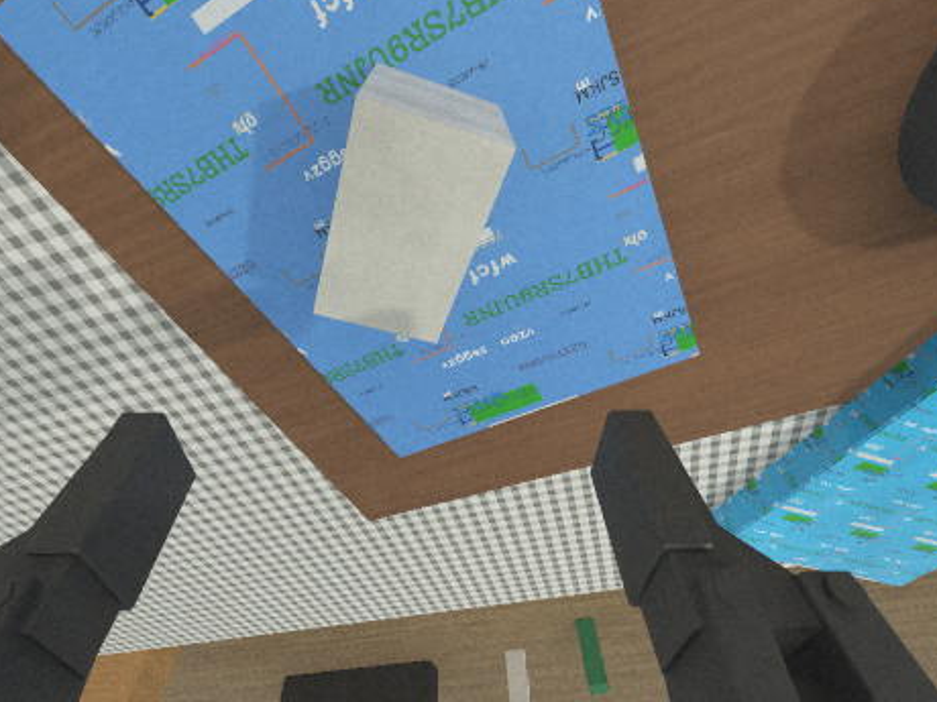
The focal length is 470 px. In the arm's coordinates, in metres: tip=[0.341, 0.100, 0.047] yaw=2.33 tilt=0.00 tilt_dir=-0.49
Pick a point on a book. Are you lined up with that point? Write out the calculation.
Book: at (263, 117)
Going straight down, the gripper lands at: (407, 289)
Gap right in the image ≈ -0.048 m
Gap up in the image ≈ 0.037 m
Image right, in the arm's axes = (cos(yaw), sin(yaw)) = (cos(2.33), sin(2.33)) = (-0.688, 0.725)
Image up, in the arm's axes = (-sin(yaw), cos(yaw)) = (-0.725, -0.688)
Move = gap right * image right + gap up * image up = -0.048 * (-0.688, 0.725) + 0.037 * (-0.725, -0.688) = (0.006, -0.060) m
Target = tip + move = (0.341, 0.100) + (0.006, -0.060) = (0.347, 0.040) m
Length of the move = sqrt(0.006^2 + (-0.060)^2) = 0.060 m
Lined up (within 0.02 m)? 0.060 >= 0.02, so no
